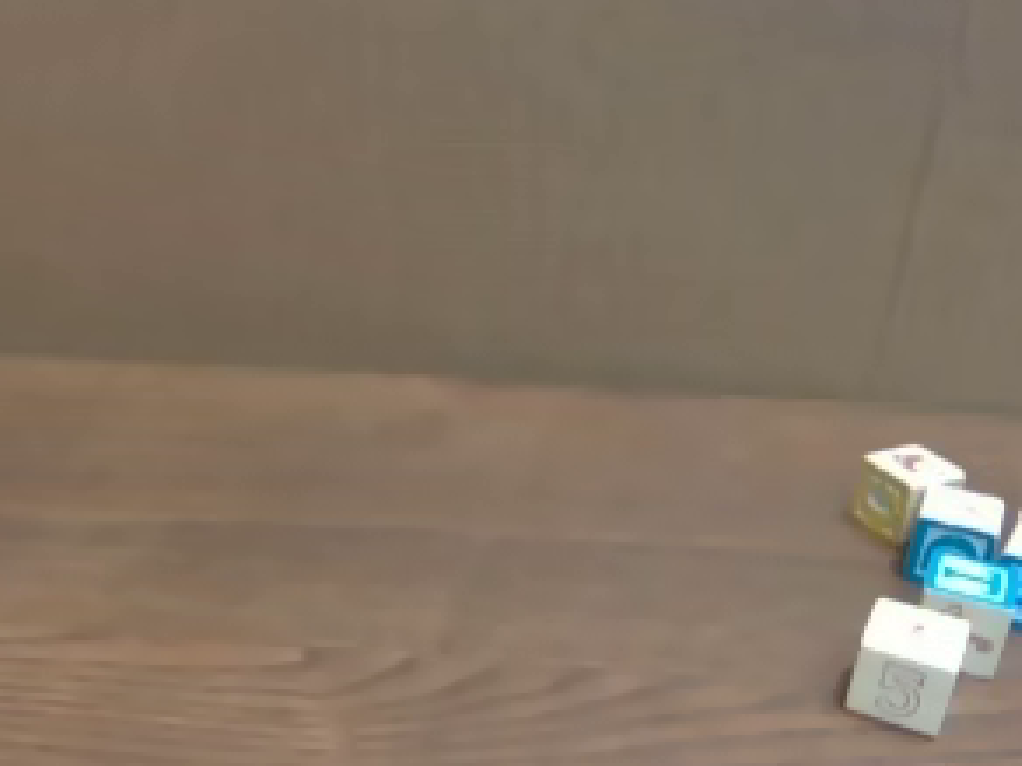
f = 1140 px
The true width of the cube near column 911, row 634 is 29 mm.
